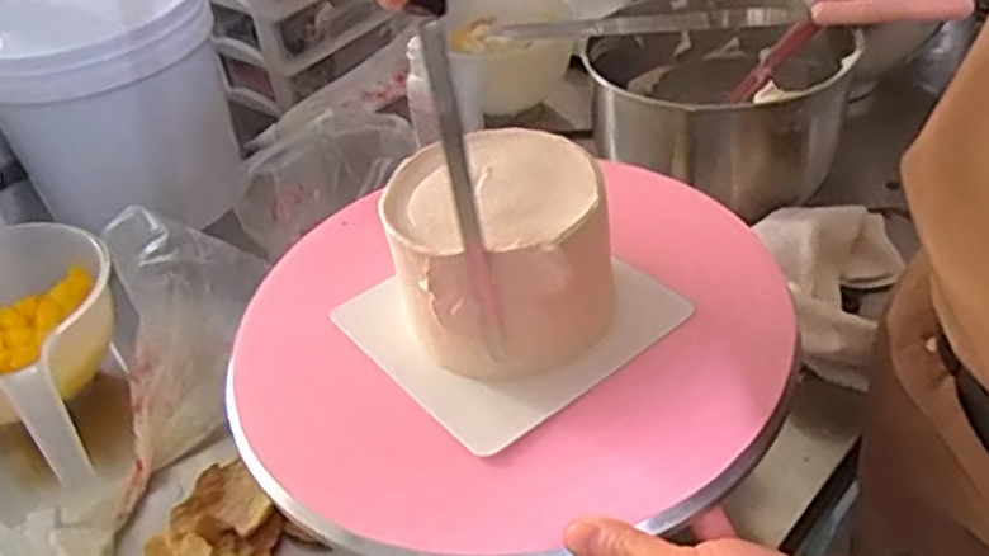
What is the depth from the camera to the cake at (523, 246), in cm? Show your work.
Edges: (497, 129), (497, 379)
Actual span parallel to the image plane ~ 12.6 cm
Span in the image = 379 - 129 = 250 px
Focal length ~ 890 px
Distance from the camera = focal length * actual span / span in the image = 890 * 12.6 / 250 = 44.9 cm
